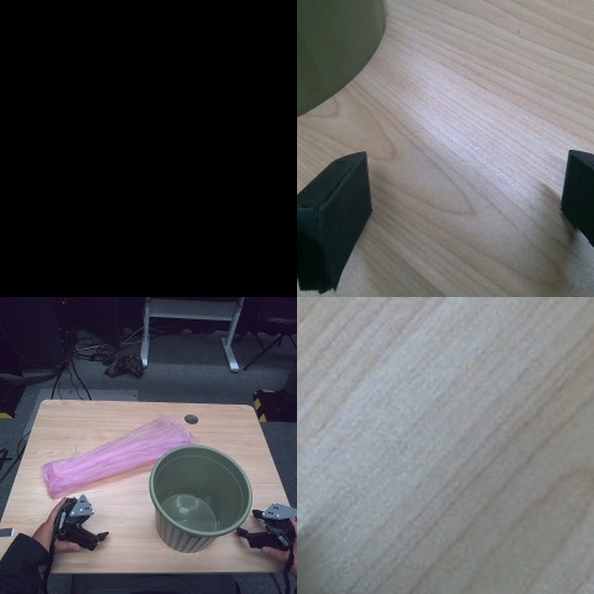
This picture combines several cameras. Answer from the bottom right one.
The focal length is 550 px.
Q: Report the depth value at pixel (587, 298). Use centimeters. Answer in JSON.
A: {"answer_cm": 12.3}
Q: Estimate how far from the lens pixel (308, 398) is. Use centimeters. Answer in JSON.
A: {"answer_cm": 11.5}
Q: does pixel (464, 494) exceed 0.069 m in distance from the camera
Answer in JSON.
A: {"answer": true}
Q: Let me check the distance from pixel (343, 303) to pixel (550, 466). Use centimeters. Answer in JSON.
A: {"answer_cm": 6.0}
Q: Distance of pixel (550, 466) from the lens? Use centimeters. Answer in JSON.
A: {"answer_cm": 10.4}
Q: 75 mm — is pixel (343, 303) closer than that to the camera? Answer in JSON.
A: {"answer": false}
